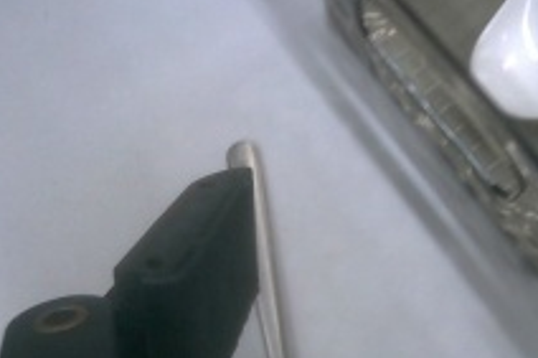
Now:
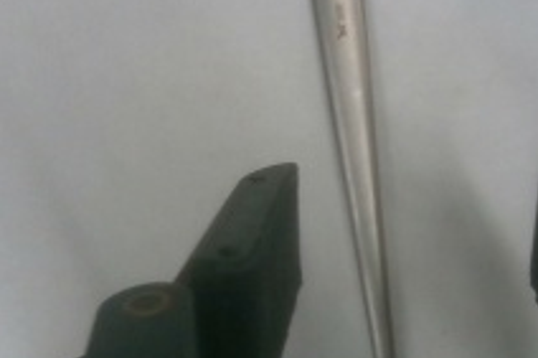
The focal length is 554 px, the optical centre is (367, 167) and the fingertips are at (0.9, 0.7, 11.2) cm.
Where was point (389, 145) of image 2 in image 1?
[288, 295]
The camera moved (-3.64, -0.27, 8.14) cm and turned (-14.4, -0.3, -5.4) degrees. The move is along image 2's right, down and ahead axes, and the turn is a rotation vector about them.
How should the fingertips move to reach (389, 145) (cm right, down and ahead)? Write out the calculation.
Same point in image 1: (288, 295)
Lens distortion: small
With the camera's turn undone = (288, 295) rotated by (14.4, 0.3, 5.4) degrees = (288, 146)
Shift in x = 288 − 389 = -101 px
Pixels from centre = 288 − 367 = -79 px
Depth = (focal length × move right − pixels from centre × move ahead) ÷ shift = (554 × (-3.64) − (-79) × 8.14) ÷ (-101) = (-2016.56 − (-643.06)) ÷ (-101) = -1373.5 ÷ (-101) = 13.6 cm
Right of the camera = (x − centre x) × depth ÷ focal length = (389 − 367) × 13.6 ÷ 554 = 0.5 cm
Down from the camera = (y − centre y) × depth ÷ focal length = (145 − 167) × 13.6 ÷ 554 = -0.5 cm
Offset = (right, down, depth) − fingertips = (0.5, -0.5, 13.6) − (0.9, 0.7, 11.2) = (-0.4, -1.2, 2.4) cm
Between the fingers? no
